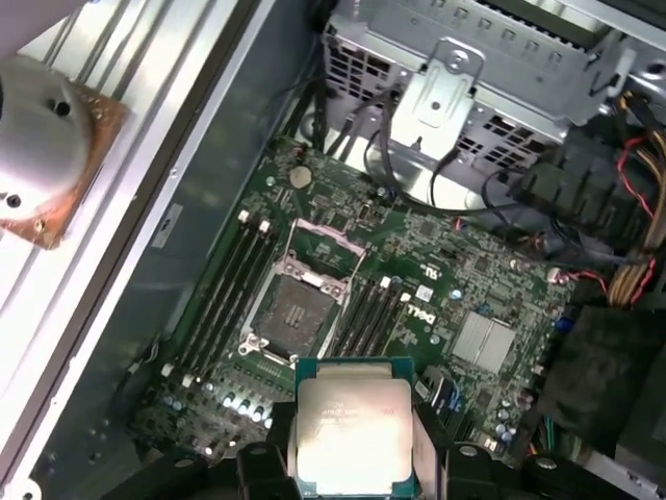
Is the cpu at x=350, y=427 more in the foreground than the drive cage at x=467, y=84? Answer yes or no.
=> yes
i need the depth for the point at x=520, y=233
Use millimetres.
=> 372 millimeters
Report the point-to-point distance between the cpu at x=350, y=427 and the dark metal-framed socket at x=297, y=307. Use millimetres.
=> 219 millimeters
Estimate how far from the lens the point at x=170, y=443 is. Use millimetres.
=> 356 millimeters
What's the additional depth of the point at x=245, y=274 compared with the point at x=560, y=72? Use millimetres.
=> 71 millimeters
Tell me the distance between the camera and the dark metal-framed socket at x=297, y=307. Use millimetres.
=> 367 millimeters
